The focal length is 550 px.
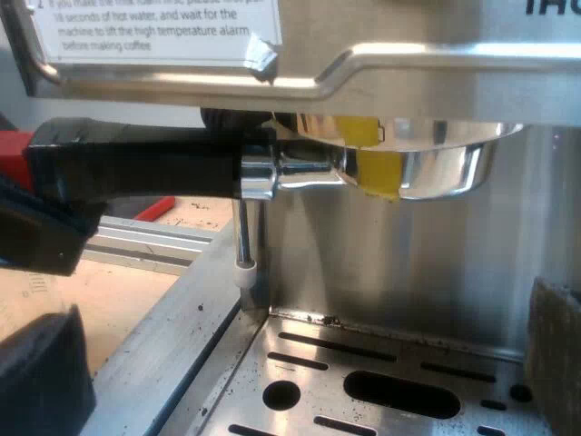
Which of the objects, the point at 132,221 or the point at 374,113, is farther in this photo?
the point at 132,221

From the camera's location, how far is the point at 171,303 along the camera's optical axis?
35.3 centimetres

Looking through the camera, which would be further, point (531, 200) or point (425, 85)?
point (531, 200)

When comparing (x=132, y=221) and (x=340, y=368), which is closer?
(x=340, y=368)

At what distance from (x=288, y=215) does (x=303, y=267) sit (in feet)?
0.11

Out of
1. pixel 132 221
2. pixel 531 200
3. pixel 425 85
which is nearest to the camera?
pixel 425 85

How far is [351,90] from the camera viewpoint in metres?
0.13

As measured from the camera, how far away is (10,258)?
0.20 metres

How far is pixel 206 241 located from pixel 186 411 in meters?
0.19

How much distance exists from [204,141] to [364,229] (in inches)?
4.12

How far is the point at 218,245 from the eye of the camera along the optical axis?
1.340ft

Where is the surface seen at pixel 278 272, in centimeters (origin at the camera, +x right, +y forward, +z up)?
(-1.2, 31.9, -2.6)

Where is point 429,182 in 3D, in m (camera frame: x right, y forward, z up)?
(0.044, 0.188, 0.016)

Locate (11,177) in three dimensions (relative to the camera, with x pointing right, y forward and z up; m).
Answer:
(-0.108, 0.211, 0.019)

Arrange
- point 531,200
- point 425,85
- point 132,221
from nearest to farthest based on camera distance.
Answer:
point 425,85, point 531,200, point 132,221

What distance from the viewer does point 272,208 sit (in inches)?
11.73

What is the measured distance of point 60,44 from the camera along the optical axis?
0.496ft

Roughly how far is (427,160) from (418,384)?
0.459 ft

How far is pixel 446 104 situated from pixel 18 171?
0.16 m

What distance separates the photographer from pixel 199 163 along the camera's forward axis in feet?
0.71

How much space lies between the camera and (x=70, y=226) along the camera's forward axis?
0.677ft

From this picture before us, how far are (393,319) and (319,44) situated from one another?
0.21m

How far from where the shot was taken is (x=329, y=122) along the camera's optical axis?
0.16 meters
